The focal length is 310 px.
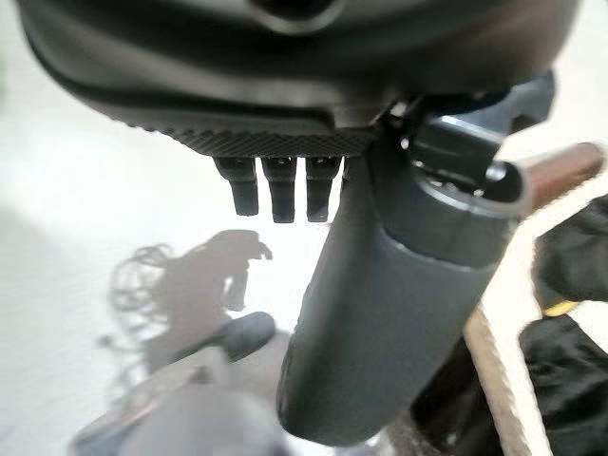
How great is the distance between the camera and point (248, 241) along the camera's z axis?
61.5cm

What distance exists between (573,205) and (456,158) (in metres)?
0.34

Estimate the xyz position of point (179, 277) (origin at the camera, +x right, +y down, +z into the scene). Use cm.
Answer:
(-23.8, 9.6, 55.6)

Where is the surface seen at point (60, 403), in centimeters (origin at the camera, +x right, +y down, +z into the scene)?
(-37.3, 26.6, 45.9)

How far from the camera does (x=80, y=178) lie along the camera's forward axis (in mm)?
541

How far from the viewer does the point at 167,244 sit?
56.5 centimetres

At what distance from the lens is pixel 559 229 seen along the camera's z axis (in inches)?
13.51

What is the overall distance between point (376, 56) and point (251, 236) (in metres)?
0.59

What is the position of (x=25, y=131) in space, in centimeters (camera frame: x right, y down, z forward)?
(-49.2, -16.0, 53.1)

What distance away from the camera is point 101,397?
1.564 ft

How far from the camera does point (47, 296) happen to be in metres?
0.48

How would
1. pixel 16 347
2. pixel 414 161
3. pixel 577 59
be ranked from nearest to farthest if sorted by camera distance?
1. pixel 414 161
2. pixel 16 347
3. pixel 577 59

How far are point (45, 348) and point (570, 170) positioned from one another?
2.403 ft

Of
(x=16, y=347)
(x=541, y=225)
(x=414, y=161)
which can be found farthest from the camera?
(x=16, y=347)

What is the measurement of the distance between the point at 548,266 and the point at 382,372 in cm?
37.5

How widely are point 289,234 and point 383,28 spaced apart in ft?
2.00

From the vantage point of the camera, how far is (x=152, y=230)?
0.56m

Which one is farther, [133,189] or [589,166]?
[133,189]

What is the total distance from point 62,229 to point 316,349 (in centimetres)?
59.0

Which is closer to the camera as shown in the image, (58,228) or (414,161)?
(414,161)

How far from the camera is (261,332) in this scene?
57.4cm

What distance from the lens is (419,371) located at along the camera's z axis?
77 mm
